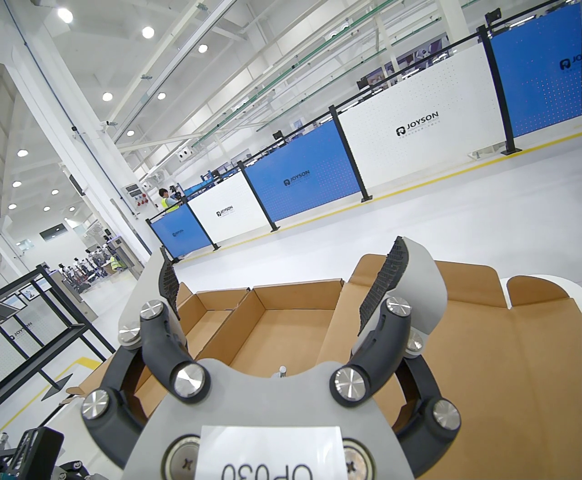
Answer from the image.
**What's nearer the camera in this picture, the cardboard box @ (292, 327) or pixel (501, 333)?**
Pixel (501, 333)

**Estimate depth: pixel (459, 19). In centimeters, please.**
181.5 centimeters

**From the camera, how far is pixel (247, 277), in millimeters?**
2195 millimeters

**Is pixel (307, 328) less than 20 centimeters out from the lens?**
No

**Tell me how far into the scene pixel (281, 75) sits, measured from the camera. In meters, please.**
4.334 meters

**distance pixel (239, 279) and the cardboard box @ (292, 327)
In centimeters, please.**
192.5 centimeters

